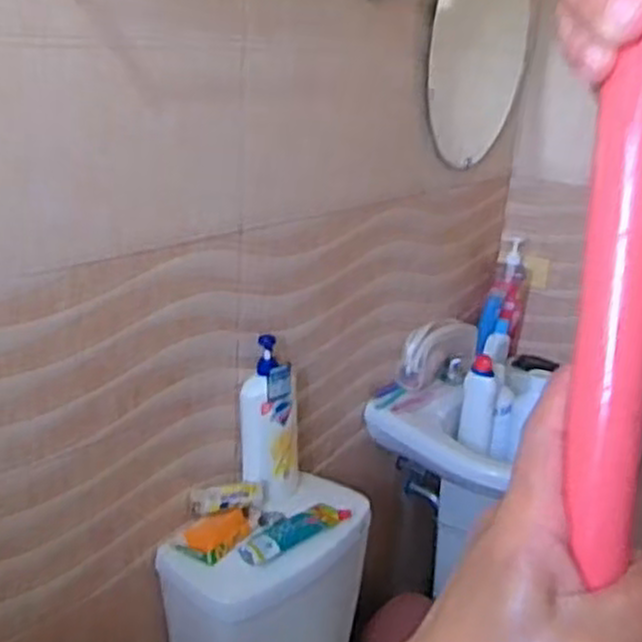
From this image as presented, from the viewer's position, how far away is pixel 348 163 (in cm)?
133.2

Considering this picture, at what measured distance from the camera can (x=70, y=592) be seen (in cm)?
107.6

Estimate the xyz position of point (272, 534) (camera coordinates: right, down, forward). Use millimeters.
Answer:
(-75, 328, 1191)

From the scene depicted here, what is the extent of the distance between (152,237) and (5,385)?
273 mm

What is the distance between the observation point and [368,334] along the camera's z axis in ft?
4.920

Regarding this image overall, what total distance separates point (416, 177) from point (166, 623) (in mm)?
878

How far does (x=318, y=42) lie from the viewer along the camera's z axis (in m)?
1.202

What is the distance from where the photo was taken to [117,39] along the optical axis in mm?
920

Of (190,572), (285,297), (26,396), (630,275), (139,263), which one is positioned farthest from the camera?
(285,297)

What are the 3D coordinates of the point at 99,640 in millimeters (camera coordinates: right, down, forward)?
(-329, 474, 1130)

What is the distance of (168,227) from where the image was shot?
1.064 metres

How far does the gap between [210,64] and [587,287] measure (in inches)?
34.44

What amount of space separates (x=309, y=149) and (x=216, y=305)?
0.293 meters

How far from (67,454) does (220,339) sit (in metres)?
0.298

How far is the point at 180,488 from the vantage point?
120.0cm

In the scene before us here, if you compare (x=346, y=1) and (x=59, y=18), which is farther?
(x=346, y=1)

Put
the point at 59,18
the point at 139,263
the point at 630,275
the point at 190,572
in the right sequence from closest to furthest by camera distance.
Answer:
the point at 630,275 → the point at 59,18 → the point at 139,263 → the point at 190,572

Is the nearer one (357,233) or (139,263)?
(139,263)

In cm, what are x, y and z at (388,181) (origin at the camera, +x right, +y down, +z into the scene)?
(11.8, -24.5, 141.1)

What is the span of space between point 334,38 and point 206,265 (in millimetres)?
405

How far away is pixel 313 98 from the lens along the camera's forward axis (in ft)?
4.038

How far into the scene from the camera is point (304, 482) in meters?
1.340

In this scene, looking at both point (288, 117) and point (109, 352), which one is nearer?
point (109, 352)
